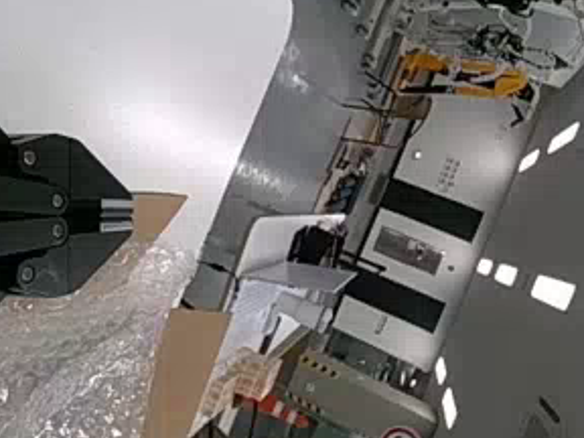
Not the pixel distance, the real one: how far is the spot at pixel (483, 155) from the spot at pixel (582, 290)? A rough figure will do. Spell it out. four hundred ninety-two centimetres
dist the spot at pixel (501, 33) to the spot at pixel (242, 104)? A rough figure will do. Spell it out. three hundred seventy-eight centimetres
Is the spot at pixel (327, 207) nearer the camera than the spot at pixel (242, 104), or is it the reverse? the spot at pixel (242, 104)
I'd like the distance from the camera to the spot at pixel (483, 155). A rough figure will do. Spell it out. eight hundred thirty-nine centimetres
